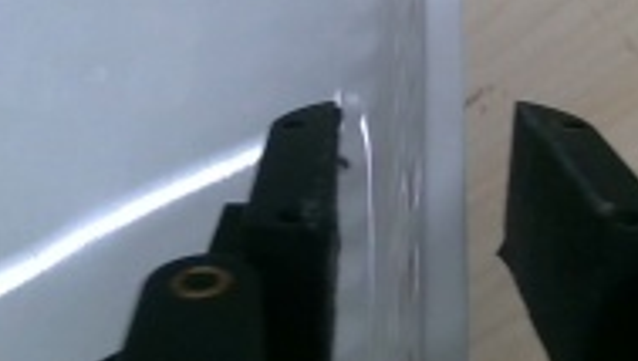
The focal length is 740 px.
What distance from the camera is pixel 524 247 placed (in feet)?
0.324

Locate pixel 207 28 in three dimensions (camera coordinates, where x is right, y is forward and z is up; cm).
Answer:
(-3.0, 19.9, 4.2)

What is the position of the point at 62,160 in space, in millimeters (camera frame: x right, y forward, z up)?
(-65, 191, 6)

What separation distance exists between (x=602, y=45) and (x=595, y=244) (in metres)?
0.124

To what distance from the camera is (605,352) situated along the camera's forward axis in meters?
0.079

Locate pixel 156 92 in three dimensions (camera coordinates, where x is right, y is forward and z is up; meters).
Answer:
(-0.042, 0.195, 0.023)

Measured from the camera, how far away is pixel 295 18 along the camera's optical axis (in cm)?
19.8

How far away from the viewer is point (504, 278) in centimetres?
16.9

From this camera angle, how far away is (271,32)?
19.7 centimetres

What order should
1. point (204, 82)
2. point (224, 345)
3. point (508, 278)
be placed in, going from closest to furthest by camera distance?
point (224, 345) < point (508, 278) < point (204, 82)

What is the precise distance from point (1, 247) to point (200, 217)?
0.049m

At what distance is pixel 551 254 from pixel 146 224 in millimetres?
118

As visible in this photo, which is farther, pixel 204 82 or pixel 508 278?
pixel 204 82

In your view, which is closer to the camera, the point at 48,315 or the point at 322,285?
the point at 322,285

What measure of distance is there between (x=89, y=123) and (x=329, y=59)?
6.5 cm

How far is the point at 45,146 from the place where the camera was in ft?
0.634

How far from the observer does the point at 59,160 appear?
192 mm

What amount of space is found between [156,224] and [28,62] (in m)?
0.062

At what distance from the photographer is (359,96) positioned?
0.188 m

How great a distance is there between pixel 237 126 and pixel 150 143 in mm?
23

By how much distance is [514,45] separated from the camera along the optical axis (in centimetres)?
18.8

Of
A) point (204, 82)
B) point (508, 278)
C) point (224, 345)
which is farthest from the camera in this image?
point (204, 82)

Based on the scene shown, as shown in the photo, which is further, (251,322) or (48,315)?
(48,315)
